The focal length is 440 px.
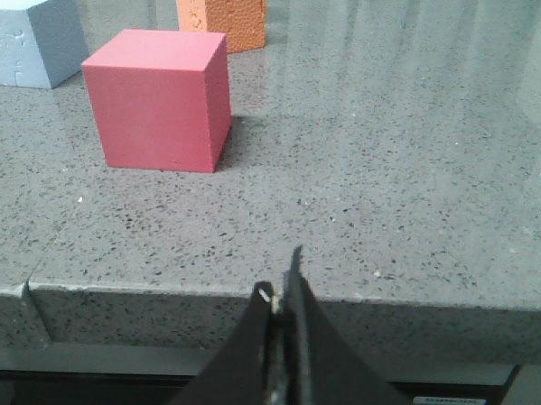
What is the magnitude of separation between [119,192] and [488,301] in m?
0.18

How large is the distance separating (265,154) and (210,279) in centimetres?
10.3

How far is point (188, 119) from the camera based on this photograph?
23.1cm

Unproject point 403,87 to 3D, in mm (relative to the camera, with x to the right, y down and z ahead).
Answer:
(104, -91, 347)

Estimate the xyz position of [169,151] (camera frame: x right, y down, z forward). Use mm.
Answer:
(-55, -28, 244)

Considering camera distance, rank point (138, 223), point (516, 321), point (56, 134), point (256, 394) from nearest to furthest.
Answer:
point (256, 394), point (516, 321), point (138, 223), point (56, 134)

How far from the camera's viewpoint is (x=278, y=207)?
0.23 m

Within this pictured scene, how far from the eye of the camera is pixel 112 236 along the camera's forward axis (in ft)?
0.69

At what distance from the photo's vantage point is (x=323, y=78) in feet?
1.19

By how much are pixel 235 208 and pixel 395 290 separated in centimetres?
8.7

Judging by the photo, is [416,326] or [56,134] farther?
[56,134]

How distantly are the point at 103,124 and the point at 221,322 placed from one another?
12.5cm

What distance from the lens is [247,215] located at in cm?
22.1

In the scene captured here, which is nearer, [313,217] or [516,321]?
[516,321]

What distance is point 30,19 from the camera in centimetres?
31.3

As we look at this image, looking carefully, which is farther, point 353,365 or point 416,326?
point 416,326

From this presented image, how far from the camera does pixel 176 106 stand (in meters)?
0.23

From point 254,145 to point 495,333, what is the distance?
0.535ft

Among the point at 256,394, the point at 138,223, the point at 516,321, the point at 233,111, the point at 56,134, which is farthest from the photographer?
the point at 233,111

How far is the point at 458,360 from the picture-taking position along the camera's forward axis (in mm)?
196

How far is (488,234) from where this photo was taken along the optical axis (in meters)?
0.21

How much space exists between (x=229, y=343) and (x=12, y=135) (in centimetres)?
26.4

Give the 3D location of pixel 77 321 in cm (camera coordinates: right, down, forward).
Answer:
(-8.3, 5.1, 19.4)
